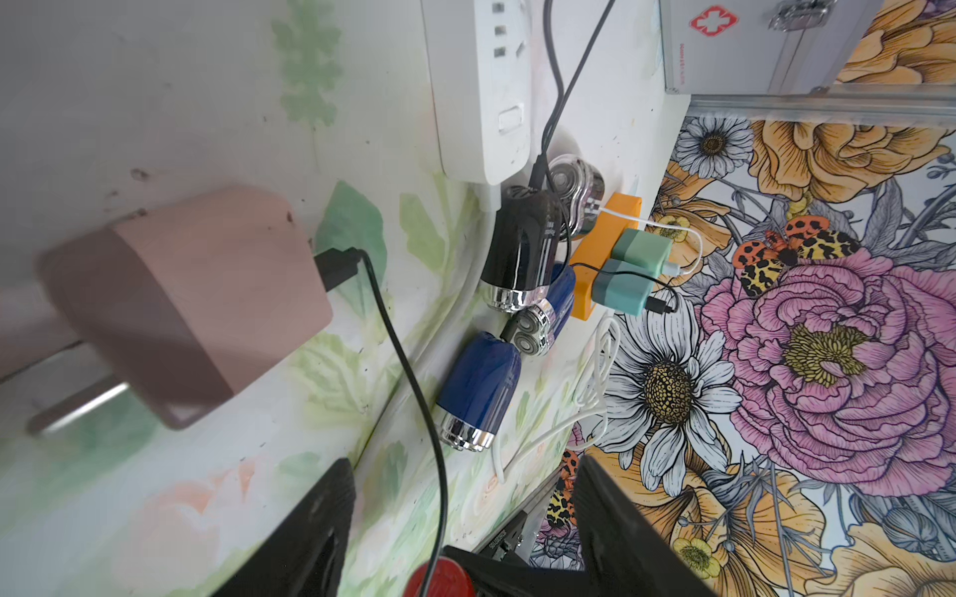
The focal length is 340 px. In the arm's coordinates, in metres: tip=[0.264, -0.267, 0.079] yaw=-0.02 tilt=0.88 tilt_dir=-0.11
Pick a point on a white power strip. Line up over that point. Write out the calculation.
White power strip: pixel (480, 88)
Going straight down, the gripper lands at: (326, 358)
Gap right in the picture: about 0.072 m
Gap up in the picture: about 0.088 m
Picture right, in the arm's axes = (cos(yaw), sin(yaw)) = (cos(-0.02), sin(-0.02)) = (1.000, -0.020)
Picture up, in the arm's axes = (-sin(yaw), cos(yaw)) = (0.020, 1.000)
Move = gap right * picture right + gap up * picture up = 0.072 * (1.000, -0.020) + 0.088 * (0.020, 1.000) = (0.074, 0.087) m
New position = tip + move = (0.264, -0.267) + (0.074, 0.087) = (0.338, -0.180) m
Distance to move = sqrt(0.074^2 + 0.087^2) = 0.114 m
Lined up before moving (within 0.02 m)? 0.114 >= 0.02, so no
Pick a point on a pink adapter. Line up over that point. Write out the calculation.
Pink adapter: pixel (196, 304)
Going straight down, the gripper lands at: (326, 358)
Gap right in the picture: about -0.033 m
Gap up in the picture: about 0.051 m
Picture right, in the arm's axes = (cos(yaw), sin(yaw)) = (cos(-0.02), sin(-0.02)) = (1.000, -0.020)
Picture up, in the arm's axes = (-sin(yaw), cos(yaw)) = (0.020, 1.000)
Move = gap right * picture right + gap up * picture up = -0.033 * (1.000, -0.020) + 0.051 * (0.020, 1.000) = (-0.032, 0.052) m
New position = tip + move = (0.264, -0.267) + (-0.032, 0.052) = (0.232, -0.215) m
Distance to move = sqrt((-0.032)^2 + 0.052^2) = 0.061 m
Lined up before moving (within 0.02 m)? 0.061 >= 0.02, so no
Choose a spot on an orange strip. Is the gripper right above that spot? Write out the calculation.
Orange strip: pixel (605, 248)
Going straight down, the gripper lands at: (326, 358)
Gap right in the picture: about 0.289 m
Gap up in the picture: about -0.049 m, ignoring height (the point only appears above the landing spot because of the viewpoint)
Picture right, in the arm's axes = (cos(yaw), sin(yaw)) = (cos(-0.02), sin(-0.02)) = (1.000, -0.020)
Picture up, in the arm's axes = (-sin(yaw), cos(yaw)) = (0.020, 1.000)
Move = gap right * picture right + gap up * picture up = 0.289 * (1.000, -0.020) + (-0.049) * (0.020, 1.000) = (0.288, -0.055) m
New position = tip + move = (0.264, -0.267) + (0.288, -0.055) = (0.552, -0.322) m
Distance to move = sqrt(0.288^2 + (-0.055)^2) = 0.293 m
Lined up (within 0.02 m)? 0.293 >= 0.02, so no
